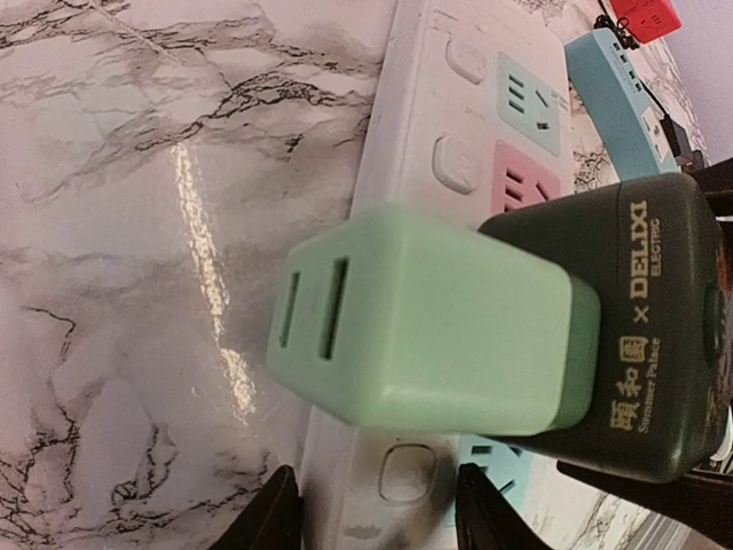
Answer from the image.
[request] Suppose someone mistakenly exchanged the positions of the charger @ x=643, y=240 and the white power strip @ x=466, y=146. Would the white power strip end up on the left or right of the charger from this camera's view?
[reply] Right.
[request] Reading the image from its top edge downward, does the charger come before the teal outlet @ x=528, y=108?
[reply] No.
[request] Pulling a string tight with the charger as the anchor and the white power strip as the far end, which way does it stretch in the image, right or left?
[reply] Left.
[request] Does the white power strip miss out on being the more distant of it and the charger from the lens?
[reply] No.
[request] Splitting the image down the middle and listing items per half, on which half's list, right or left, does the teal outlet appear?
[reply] Right.
